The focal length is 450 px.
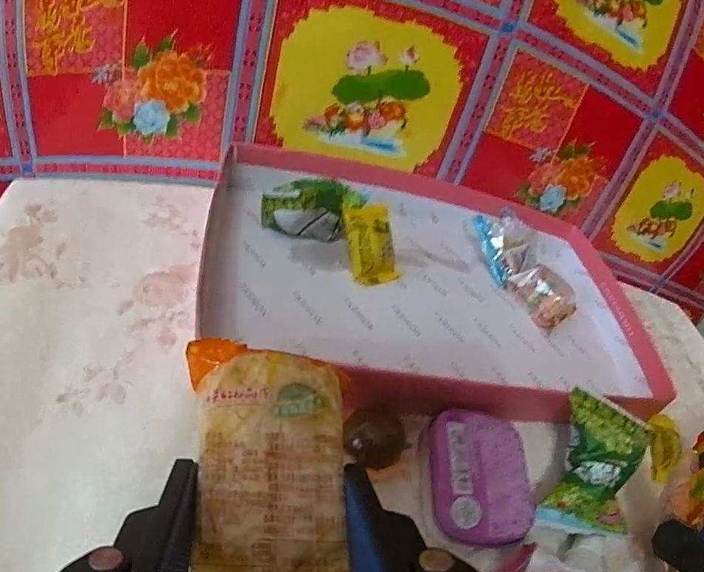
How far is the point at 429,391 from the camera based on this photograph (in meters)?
0.17

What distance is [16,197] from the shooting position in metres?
0.23

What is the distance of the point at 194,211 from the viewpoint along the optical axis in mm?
258

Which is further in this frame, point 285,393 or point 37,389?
point 37,389

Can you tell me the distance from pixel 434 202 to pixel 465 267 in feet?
0.18

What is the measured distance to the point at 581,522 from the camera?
0.16 m

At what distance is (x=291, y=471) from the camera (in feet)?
0.33

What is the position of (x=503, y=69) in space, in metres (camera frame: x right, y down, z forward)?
(0.103, -0.142, 0.260)

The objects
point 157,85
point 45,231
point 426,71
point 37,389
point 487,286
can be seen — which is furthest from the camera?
point 487,286

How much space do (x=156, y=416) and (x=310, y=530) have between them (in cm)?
9.1

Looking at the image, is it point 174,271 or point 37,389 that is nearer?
point 37,389

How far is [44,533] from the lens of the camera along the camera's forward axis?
0.11 m

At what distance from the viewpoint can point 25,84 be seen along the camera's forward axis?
0.679 feet

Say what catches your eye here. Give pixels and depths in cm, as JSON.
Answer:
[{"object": "orange snack pack", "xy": [270, 518], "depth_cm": 9.3}]

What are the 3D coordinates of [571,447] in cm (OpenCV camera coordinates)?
(10.8, 7.0, 18.7)

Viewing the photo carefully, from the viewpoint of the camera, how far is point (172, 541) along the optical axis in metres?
0.07

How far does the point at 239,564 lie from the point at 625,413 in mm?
192

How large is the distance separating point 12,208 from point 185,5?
15.9 cm
